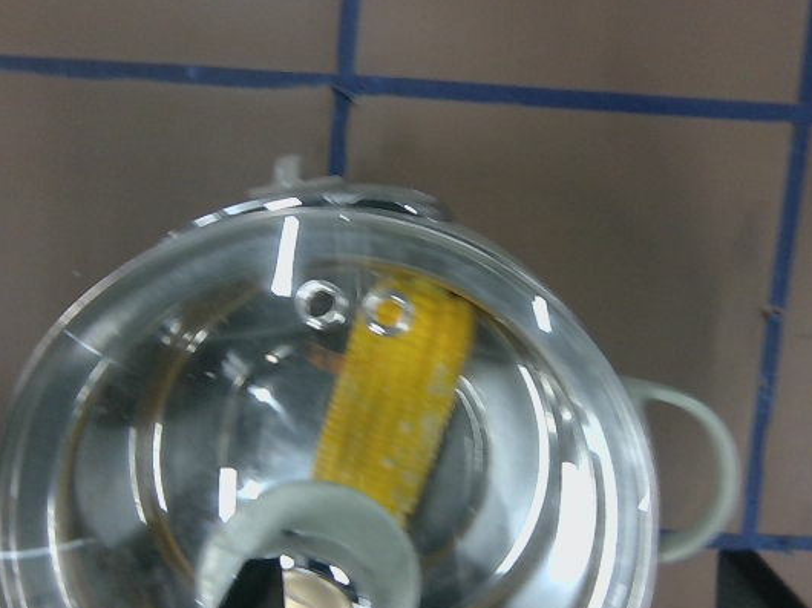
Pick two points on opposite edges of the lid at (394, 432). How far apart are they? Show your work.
Physical span ≈ 25.9 cm
Edge pixels: (6, 432), (642, 432)
Apparent span = 642 - 6 = 636 px
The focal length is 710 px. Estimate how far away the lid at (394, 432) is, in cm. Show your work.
Distance from the camera = focal length × physical span / apparent span = 710 × 25.9 / 636 = 28.9 cm
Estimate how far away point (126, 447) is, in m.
0.337
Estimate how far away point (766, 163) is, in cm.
39.7
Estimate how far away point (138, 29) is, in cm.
38.0
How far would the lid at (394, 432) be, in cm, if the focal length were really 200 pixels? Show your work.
Distance from the camera = focal length × physical span / apparent span = 200 × 25.9 / 636 = 8.1 cm
